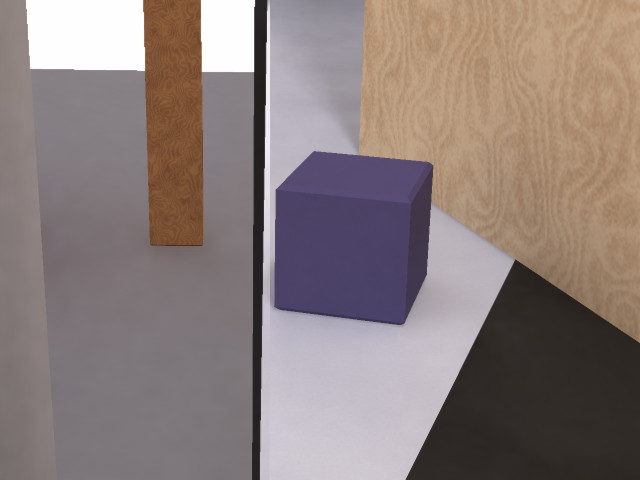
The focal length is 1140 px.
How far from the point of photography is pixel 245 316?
2469 millimetres

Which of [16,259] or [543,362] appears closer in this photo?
[543,362]

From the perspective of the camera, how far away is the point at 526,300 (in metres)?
0.319

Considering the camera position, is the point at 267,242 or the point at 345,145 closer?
the point at 267,242

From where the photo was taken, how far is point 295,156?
0.451 m

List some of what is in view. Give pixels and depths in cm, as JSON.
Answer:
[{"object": "block", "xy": [352, 236], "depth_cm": 29.6}]

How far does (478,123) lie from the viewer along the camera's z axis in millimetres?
362

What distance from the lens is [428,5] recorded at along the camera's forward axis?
38.5 centimetres

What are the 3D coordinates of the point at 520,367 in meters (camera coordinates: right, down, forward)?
(0.049, 0.031, 0.280)

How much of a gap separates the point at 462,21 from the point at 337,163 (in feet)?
0.259

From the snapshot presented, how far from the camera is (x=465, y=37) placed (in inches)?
14.31

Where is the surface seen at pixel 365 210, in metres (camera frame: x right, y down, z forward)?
(0.012, -0.008, 0.293)

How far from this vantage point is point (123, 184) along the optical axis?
3325 millimetres

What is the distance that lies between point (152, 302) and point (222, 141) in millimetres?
1346

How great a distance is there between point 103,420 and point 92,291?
1.958 feet

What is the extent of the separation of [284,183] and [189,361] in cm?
199.3

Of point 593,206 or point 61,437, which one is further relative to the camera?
point 61,437

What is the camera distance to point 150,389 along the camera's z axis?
2146mm
